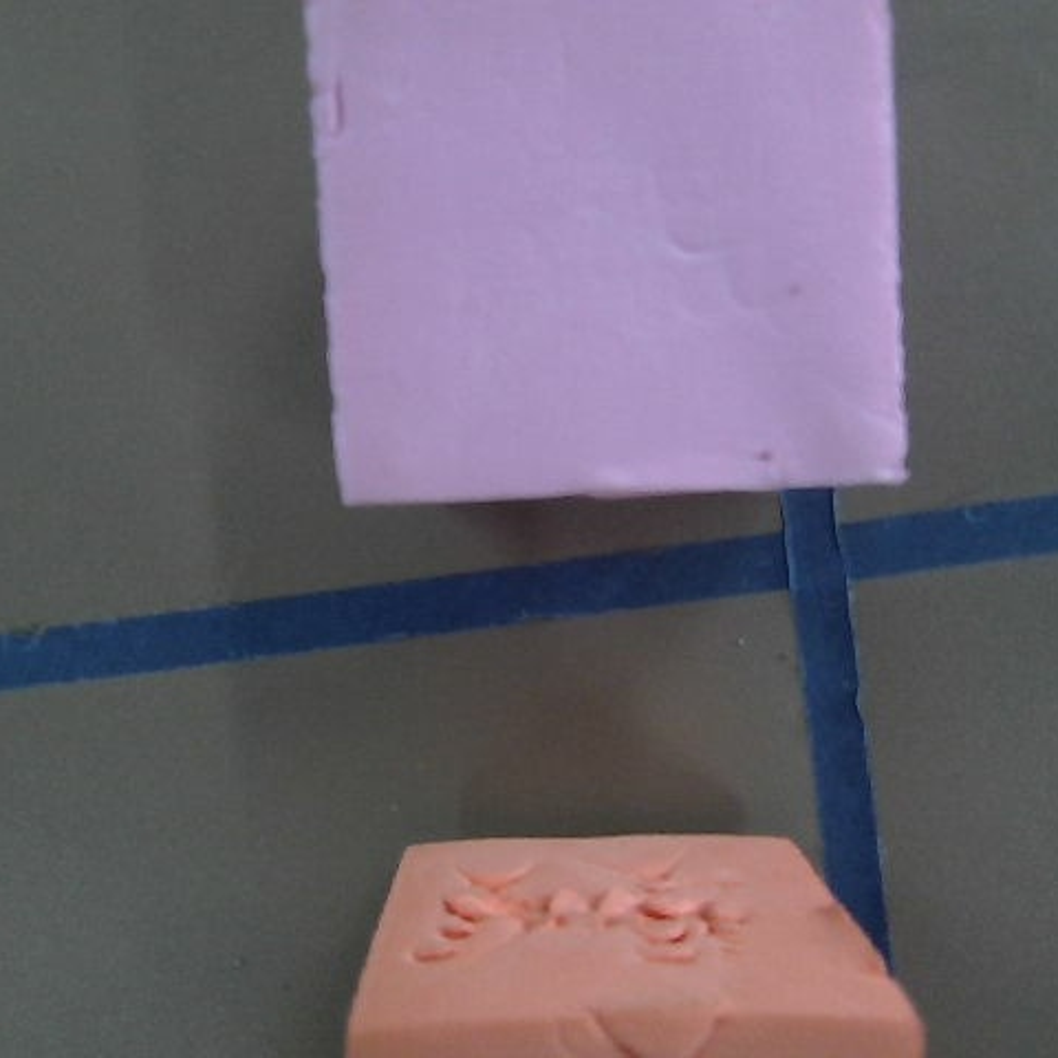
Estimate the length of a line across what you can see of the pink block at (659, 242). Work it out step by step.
Actual size ≈ 6.3 cm
Opposite edges: (319, 254), (899, 234)
Size in the image = √((899 − 319)² + (254 − 234)²) = 580 px
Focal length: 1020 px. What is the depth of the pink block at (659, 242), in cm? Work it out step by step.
Depth = focal length × actual size / size in the image = 1020 × 6.3 / 580 = 11.1 cm
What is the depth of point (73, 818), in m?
0.176
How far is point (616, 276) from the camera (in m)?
0.112
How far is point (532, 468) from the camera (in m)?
0.113
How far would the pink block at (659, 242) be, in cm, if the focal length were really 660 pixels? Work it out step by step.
Depth = focal length × actual size / size in the image = 660 × 6.3 / 580 = 7.2 cm
